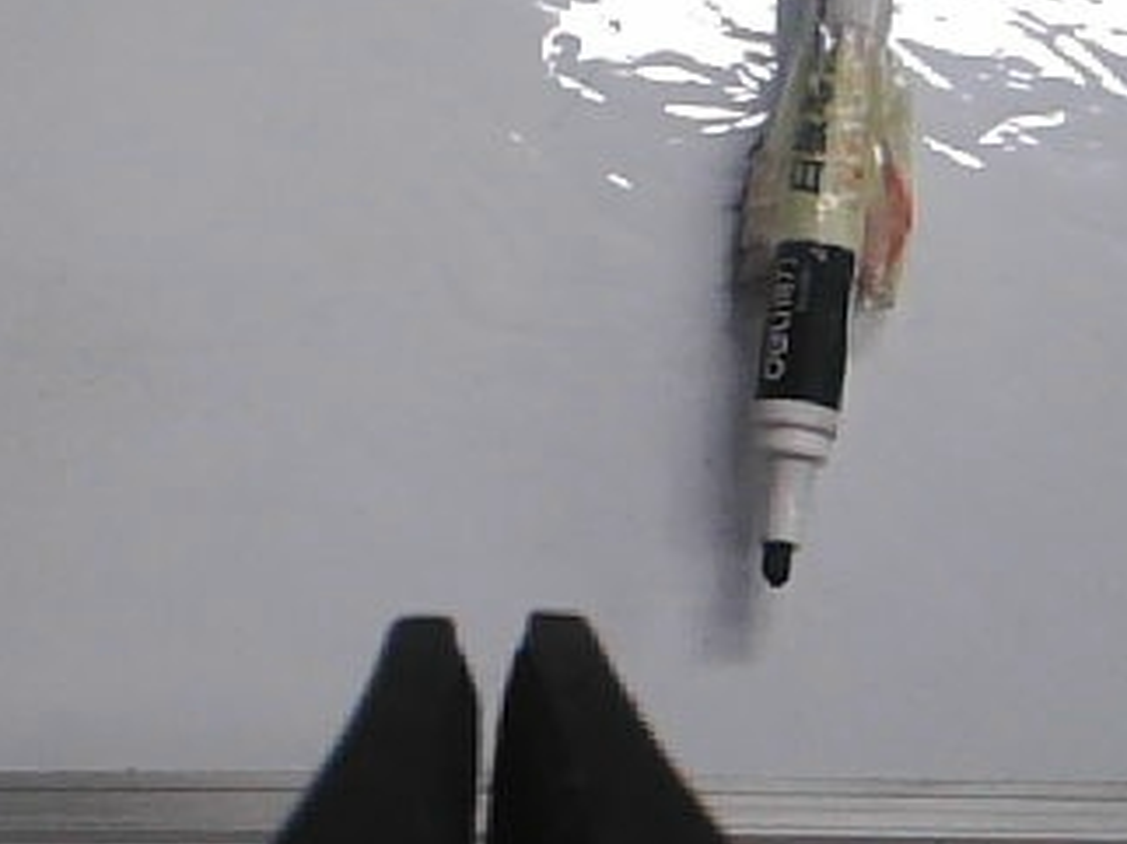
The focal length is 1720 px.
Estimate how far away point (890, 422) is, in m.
0.306
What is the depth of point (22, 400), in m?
0.303
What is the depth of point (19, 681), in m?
0.286
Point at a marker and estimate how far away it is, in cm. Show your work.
Pixel: (831, 204)
Opposite edges: (754, 211), (908, 211)
Size in pixels = 908 - 754 = 154 px
Real size ≈ 2.8 cm
Depth = focal length × real size / size in pixels = 1720 × 2.8 / 154 = 31.3 cm
